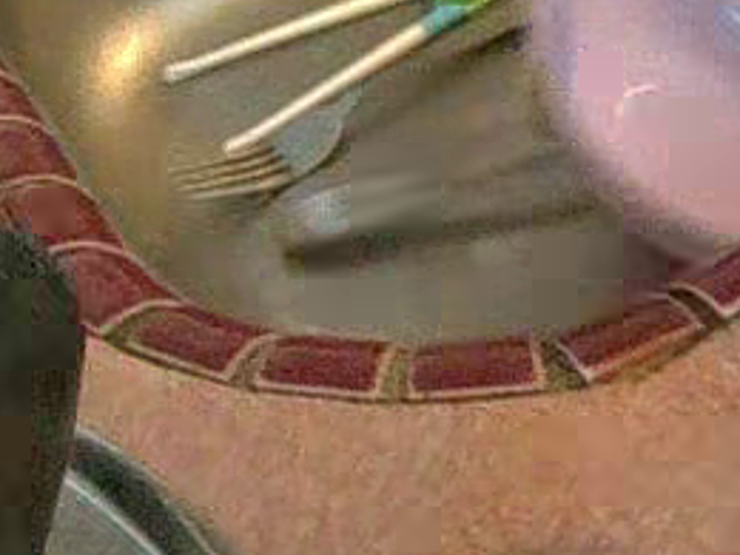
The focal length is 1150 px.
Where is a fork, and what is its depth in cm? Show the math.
Position in the image: (308, 138)
Edge pixels: (192, 195), (343, 128)
Size in the image = sqrt((343 - 192)**2 + (195 - 128)**2) = 165 px
Physical size ~ 5.9 cm
Distance from the camera = focal length * physical size / size in the image = 1150 * 5.9 / 165 = 41.1 cm
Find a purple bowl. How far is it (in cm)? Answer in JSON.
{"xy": [701, 81], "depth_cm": 32.5}
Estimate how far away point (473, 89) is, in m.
0.411
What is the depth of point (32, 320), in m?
0.091
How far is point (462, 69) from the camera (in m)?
0.418
